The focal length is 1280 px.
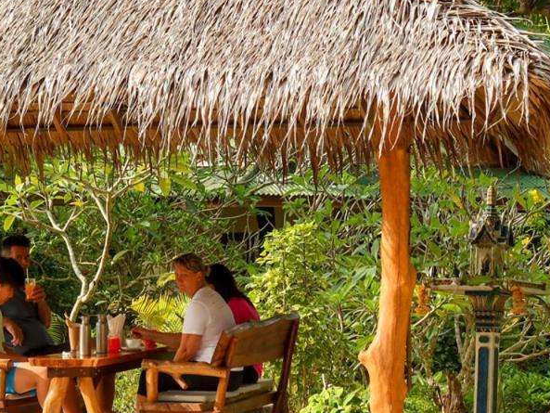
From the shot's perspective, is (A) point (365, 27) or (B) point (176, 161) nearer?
(A) point (365, 27)

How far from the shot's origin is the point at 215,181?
516 inches

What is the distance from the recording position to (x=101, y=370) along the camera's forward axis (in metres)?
8.01

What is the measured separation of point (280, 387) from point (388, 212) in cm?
192

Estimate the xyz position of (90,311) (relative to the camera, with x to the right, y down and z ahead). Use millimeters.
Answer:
(-1898, 1079, 13073)

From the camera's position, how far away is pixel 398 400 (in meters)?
6.74

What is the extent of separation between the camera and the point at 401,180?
6751 mm

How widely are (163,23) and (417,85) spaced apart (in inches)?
65.3

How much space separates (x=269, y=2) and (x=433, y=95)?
1.32 m

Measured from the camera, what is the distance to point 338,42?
6.69 m

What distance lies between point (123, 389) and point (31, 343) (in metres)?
2.24

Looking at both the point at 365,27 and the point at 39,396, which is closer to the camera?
the point at 365,27

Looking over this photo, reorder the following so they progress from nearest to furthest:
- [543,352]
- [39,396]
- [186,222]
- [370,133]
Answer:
[370,133], [39,396], [543,352], [186,222]

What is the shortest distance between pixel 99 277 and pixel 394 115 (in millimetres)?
5646

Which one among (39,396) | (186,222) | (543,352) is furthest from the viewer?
(186,222)

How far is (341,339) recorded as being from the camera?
380 inches

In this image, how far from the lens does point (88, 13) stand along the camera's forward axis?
24.4ft

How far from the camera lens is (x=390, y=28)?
6.62 metres

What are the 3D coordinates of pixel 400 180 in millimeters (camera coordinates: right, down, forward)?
(650, -135, 6747)

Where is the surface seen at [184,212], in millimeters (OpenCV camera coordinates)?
(-903, 55, 12703)

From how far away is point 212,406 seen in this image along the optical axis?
7.41m

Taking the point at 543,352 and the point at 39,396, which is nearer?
the point at 39,396

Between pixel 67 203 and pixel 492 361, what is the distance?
559 centimetres
